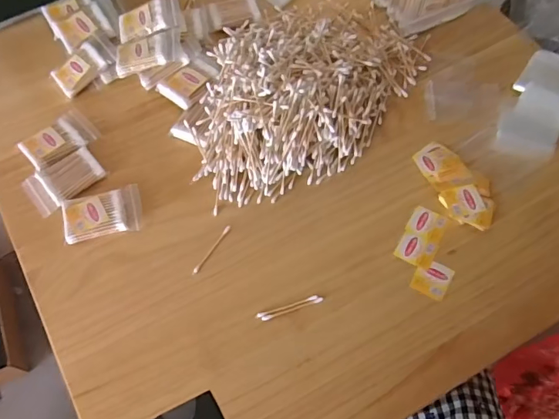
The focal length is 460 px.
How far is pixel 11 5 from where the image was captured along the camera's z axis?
28.29 inches

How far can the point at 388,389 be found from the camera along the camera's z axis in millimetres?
470

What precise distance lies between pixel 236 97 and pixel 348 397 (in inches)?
15.13

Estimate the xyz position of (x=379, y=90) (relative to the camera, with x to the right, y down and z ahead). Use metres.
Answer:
(0.137, -0.160, 0.670)

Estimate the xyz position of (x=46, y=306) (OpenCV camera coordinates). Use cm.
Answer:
(-26.8, 11.3, 50.6)

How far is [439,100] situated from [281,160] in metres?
0.264

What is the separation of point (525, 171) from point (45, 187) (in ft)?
2.044

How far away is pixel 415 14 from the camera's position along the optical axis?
0.726m

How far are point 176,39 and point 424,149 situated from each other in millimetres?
370

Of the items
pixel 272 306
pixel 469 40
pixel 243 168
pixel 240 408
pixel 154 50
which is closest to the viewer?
pixel 240 408

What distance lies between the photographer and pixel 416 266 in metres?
0.551

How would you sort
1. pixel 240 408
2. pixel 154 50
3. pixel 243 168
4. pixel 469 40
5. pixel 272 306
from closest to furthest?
pixel 240 408 < pixel 272 306 < pixel 243 168 < pixel 154 50 < pixel 469 40

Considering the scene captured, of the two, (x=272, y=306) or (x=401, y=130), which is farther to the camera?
(x=401, y=130)

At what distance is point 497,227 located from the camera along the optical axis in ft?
1.901

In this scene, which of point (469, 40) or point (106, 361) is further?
point (469, 40)

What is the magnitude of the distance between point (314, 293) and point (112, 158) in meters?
0.318

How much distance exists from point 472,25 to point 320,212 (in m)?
0.422

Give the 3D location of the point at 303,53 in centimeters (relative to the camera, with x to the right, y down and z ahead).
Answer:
(3.0, -20.2, 64.2)

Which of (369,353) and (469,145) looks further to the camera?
(469,145)

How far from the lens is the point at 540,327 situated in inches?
20.27

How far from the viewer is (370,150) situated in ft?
2.086

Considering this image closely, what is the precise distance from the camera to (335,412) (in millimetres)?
456

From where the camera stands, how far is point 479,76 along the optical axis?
2.358ft
